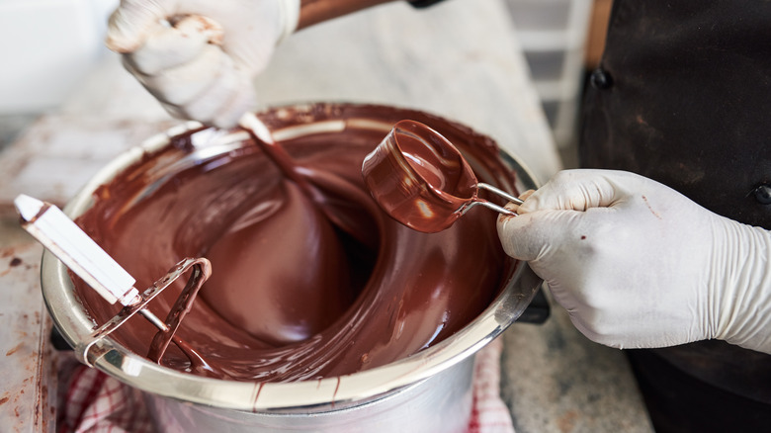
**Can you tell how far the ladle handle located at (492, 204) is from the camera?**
53.3 centimetres

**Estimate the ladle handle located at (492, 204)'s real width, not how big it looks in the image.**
1.5 centimetres

